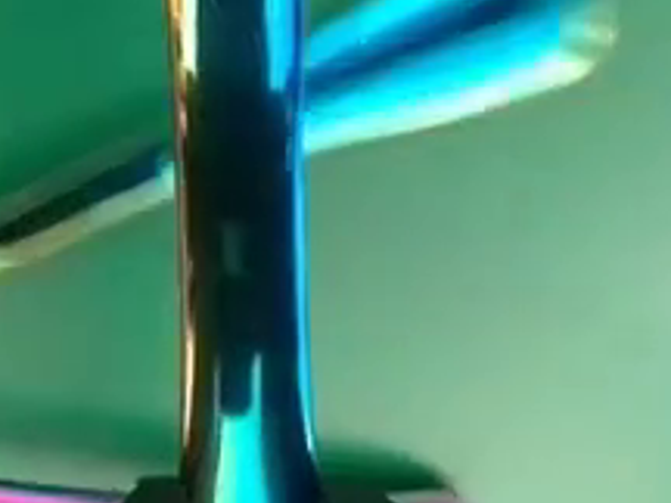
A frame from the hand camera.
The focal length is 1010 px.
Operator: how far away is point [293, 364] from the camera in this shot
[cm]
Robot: ~10.2 centimetres
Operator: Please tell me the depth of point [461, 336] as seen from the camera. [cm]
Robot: ~15.7 centimetres
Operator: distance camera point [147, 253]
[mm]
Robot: ~131 millimetres
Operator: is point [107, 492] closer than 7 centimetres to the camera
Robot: no
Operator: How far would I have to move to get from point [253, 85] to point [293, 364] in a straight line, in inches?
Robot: ~1.1 inches
